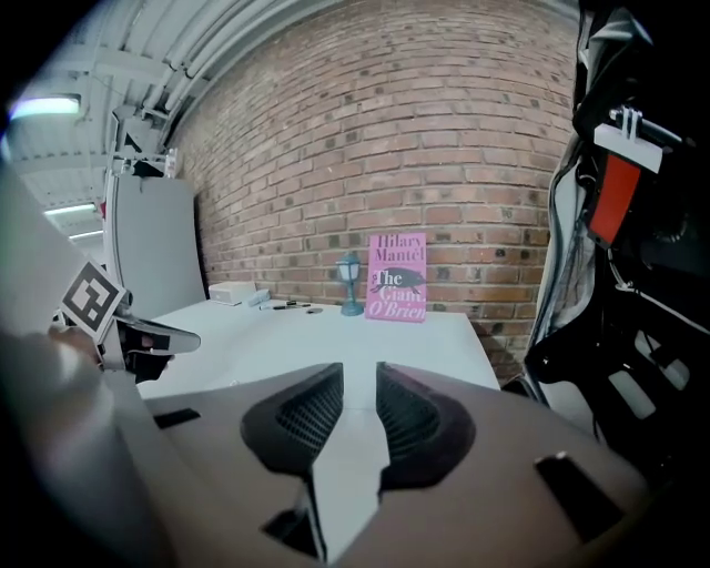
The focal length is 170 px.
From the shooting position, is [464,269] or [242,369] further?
[464,269]

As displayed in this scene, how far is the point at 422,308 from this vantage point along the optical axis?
405 mm

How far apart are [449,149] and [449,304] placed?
46.5 centimetres

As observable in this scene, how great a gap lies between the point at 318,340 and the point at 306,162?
1.972 ft

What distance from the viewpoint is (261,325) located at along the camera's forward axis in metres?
0.452

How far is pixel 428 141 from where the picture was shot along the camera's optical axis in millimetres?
385

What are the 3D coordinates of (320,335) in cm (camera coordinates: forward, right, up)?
(39.4, -9.5, -12.8)

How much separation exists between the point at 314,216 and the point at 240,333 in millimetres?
445

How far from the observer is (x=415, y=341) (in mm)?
339

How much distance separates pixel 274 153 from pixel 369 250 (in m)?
0.592

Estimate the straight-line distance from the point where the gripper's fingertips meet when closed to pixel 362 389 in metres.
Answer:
0.163

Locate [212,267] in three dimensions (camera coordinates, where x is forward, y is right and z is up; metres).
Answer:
(0.885, -0.950, 0.099)

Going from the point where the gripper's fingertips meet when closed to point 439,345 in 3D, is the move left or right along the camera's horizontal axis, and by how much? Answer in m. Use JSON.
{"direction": "right", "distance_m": 0.173}

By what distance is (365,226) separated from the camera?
1.681 ft

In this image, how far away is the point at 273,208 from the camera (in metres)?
0.614

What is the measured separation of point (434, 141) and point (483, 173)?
169 mm

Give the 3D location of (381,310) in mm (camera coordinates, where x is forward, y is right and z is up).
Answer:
(443, 60, -72)

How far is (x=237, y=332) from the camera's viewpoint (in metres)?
0.413

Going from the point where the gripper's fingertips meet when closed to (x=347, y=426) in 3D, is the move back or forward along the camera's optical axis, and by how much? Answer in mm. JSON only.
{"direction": "forward", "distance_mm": 63}

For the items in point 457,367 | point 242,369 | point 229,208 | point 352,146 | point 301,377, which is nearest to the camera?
point 301,377

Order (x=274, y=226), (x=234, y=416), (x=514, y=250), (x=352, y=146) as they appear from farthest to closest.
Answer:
(x=274, y=226), (x=352, y=146), (x=514, y=250), (x=234, y=416)

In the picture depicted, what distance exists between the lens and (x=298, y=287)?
65.8cm

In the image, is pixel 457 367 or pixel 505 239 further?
pixel 505 239

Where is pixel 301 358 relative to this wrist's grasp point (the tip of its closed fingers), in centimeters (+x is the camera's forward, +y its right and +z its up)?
(20.0, -10.7, -9.8)

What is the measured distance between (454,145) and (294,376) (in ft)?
2.016

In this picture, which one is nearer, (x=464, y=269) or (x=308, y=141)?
(x=464, y=269)

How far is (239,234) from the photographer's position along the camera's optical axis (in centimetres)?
72.2
